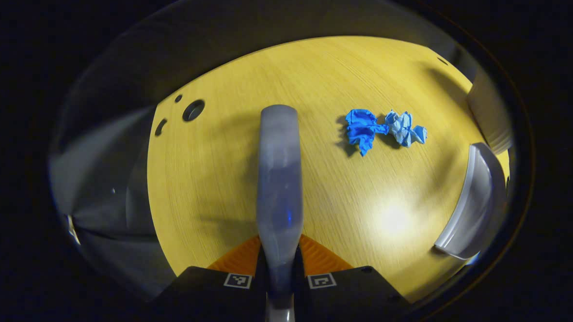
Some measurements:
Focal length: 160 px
Compute the norm of the vector from the light blue wad @ (x=405, y=128) to the dark blue wad @ (x=362, y=128). Reply in plain English. Answer: A straight line from the light blue wad @ (x=405, y=128) to the dark blue wad @ (x=362, y=128) would be 54 millimeters long.
Is the light blue wad @ (x=405, y=128) out past 200 millimeters from the camera? Answer: No
the depth at the yellow wood-grain tabletop @ (x=213, y=182)? Reply in plain English. Answer: The estimated depth of the yellow wood-grain tabletop @ (x=213, y=182) from the camera is 178 millimeters.
What's the range from the camera to the spot at (x=238, y=243)? Reply in plain English. Answer: The estimated depth of the spot at (x=238, y=243) from the camera is 149 millimeters.
